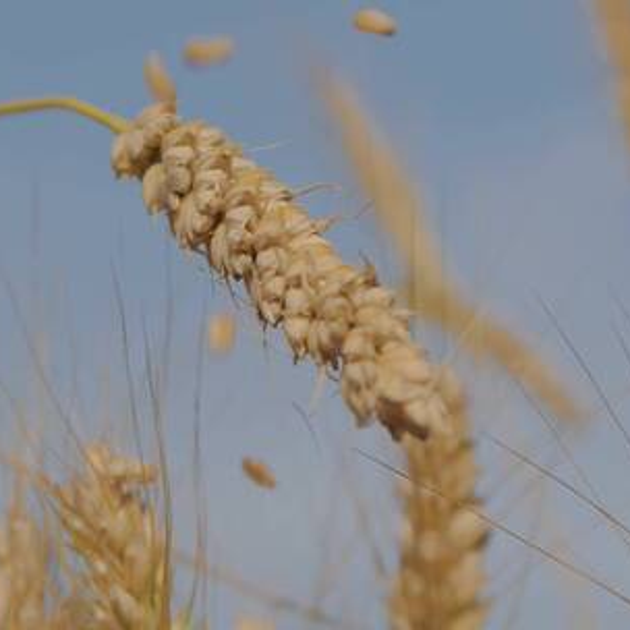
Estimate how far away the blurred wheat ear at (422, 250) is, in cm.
85.6
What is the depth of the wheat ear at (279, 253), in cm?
55.0
